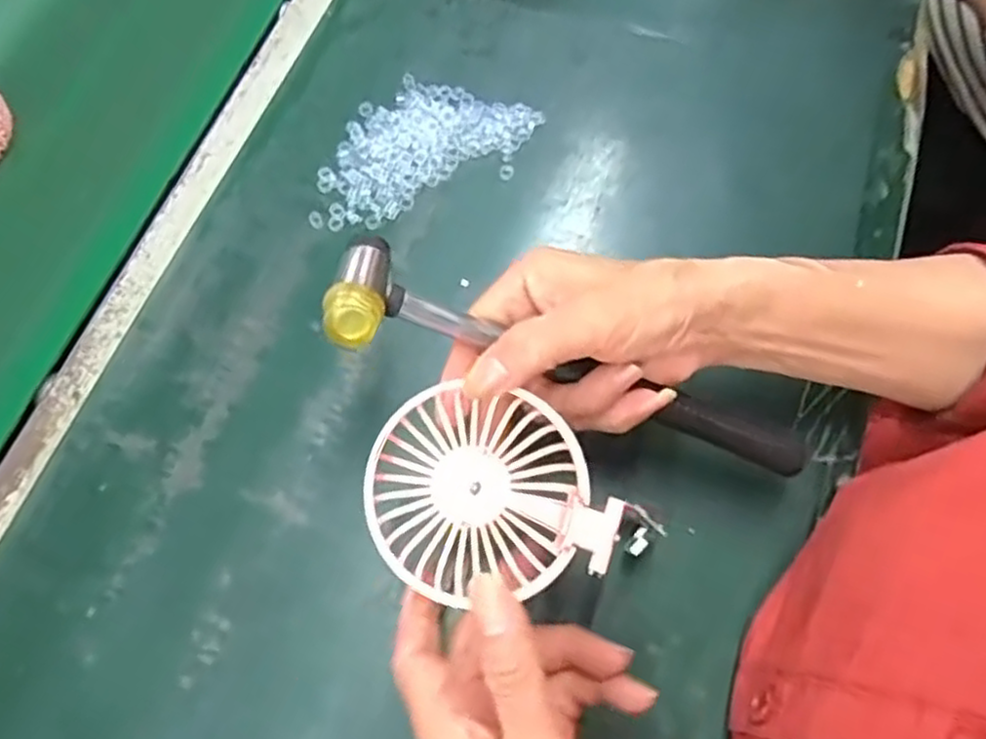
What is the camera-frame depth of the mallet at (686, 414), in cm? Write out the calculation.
Edge pixels: (339, 264), (795, 476)
Actual size across the line of sight ≈ 22.4 cm
Size in pixels = sqrt((795 - 339)^2 + (476 - 264)^2) = 503 px
Focal length ≈ 720 px
Depth = focal length * actual size / size in pixels = 720 * 22.4 / 503 = 32.1 cm
